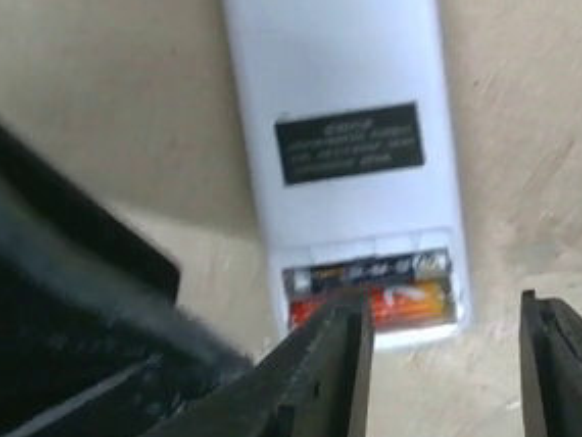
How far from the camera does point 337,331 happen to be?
0.422 ft

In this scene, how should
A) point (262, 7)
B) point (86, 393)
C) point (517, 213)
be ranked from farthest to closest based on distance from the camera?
point (517, 213) → point (262, 7) → point (86, 393)

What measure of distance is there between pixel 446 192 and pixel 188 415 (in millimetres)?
144

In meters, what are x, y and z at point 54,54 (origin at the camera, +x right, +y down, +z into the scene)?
(-0.062, -0.045, 0.251)

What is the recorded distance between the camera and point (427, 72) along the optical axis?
222 mm

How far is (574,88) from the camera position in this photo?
0.774 ft

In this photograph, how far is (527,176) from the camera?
0.798ft

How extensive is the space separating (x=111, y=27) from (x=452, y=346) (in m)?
0.130

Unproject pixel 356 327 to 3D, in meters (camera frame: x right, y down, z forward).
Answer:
(0.011, 0.017, 0.145)

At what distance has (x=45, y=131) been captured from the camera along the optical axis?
0.256 meters

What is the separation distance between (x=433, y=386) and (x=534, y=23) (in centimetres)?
10.9

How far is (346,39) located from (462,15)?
0.118ft

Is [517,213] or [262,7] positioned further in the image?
[517,213]

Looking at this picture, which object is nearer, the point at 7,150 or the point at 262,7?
the point at 7,150

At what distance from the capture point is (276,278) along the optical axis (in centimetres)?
24.4

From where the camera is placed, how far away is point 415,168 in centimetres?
22.9

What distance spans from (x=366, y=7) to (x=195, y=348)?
3.68 inches

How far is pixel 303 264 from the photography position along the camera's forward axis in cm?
24.1

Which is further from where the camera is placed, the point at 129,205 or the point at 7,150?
the point at 129,205

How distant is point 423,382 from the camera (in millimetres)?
262

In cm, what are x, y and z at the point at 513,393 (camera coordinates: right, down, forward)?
(6.6, 5.2, 25.9)

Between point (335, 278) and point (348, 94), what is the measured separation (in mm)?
50

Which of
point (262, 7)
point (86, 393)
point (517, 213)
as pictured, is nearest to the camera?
point (86, 393)
